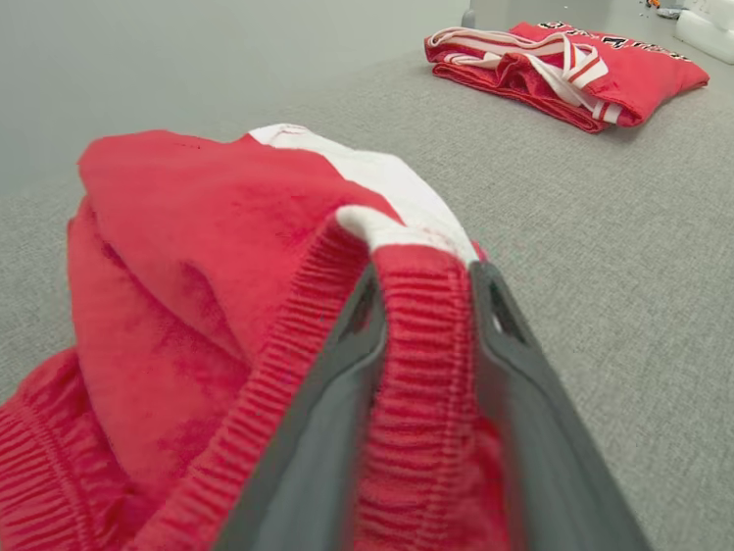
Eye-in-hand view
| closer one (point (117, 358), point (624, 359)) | point (117, 358) |
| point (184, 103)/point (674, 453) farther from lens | point (184, 103) |
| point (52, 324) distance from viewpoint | 19 centimetres |
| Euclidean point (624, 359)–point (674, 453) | 4 centimetres |
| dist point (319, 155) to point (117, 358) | 8 centimetres |
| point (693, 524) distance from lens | 14 centimetres |
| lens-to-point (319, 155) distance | 16 centimetres |
